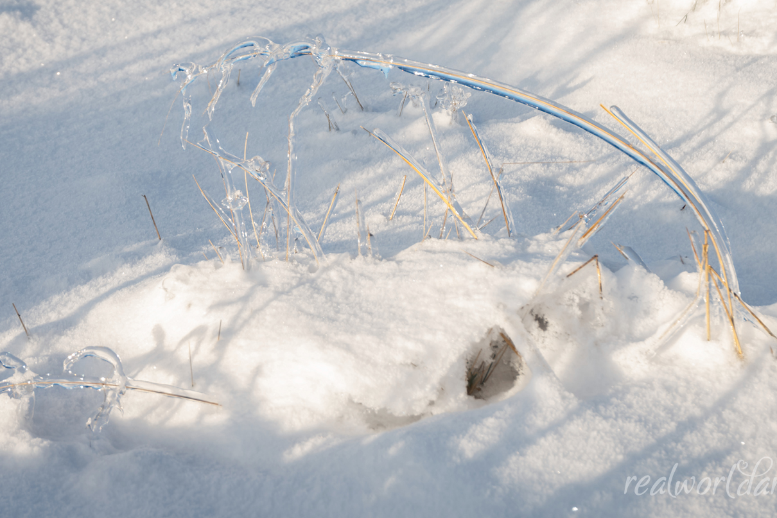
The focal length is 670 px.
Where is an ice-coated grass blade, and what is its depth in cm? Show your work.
Location: (481, 86)
Edge pixels: (177, 67), (720, 224)
Apparent span = √((720 - 177)² + (224 - 67)²) = 565 px
Actual span ≈ 37.4 cm
Depth = focal length × actual span / apparent span = 670 × 37.4 / 565 = 44.4 cm
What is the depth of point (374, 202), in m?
0.654
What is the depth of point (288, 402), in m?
0.441
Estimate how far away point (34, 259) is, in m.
0.590
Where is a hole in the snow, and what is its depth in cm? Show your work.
Location: (493, 365)
Edge pixels: (479, 398), (506, 334)
Apparent span = √((506 - 479)² + (398 - 334)²) = 69 px
Actual span ≈ 4.8 cm
Depth = focal length × actual span / apparent span = 670 × 4.8 / 69 = 46.6 cm
